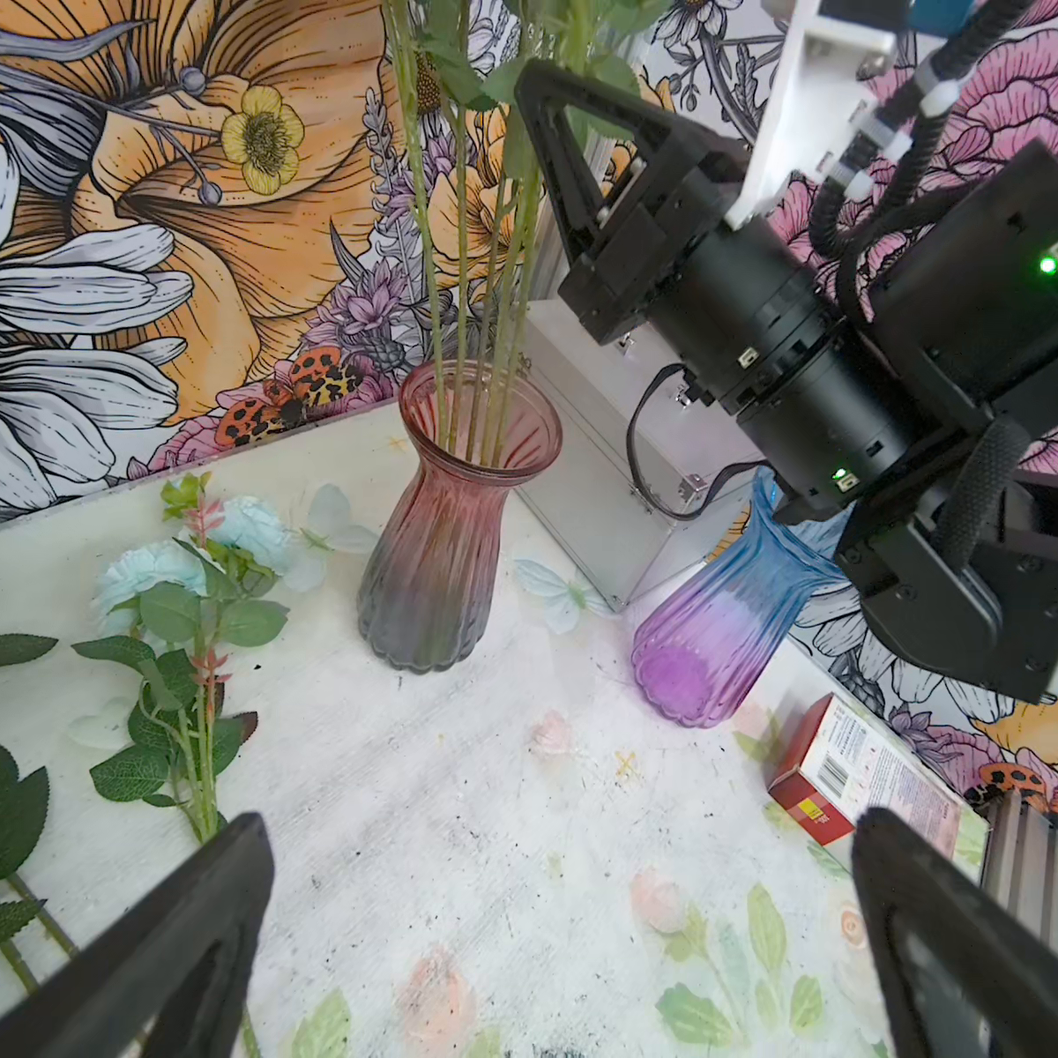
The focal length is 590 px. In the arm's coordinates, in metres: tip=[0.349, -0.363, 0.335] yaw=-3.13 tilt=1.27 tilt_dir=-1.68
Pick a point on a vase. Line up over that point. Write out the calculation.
Vase: at (426, 589)
Spot straight below the gripper: (356, 1053)
Error right in the picture ≈ -0.016 m (measured in the arm's xy plane; from this camera angle, the point appears right of the landing spot)
Error up in the picture ≈ 0.222 m
Picture right, in the arm's axes = (cos(yaw), sin(yaw)) = (cos(-3.13), sin(-3.13)) = (-1.000, -0.012)
Picture up, in the arm's axes = (-sin(yaw), cos(yaw)) = (0.012, -1.000)
Move = error right · picture right + error up · picture up = -0.016 · (-1.000, -0.012) + 0.222 · (0.012, -1.000) = (0.019, -0.222) m
Goal = tip + move = (0.349, -0.363) + (0.019, -0.222) = (0.368, -0.585) m
Length of the move = √(0.019² + (-0.222)²) = 0.223 m
Lined up before the move (within 0.02 m)? 0.223 ≥ 0.02, so no
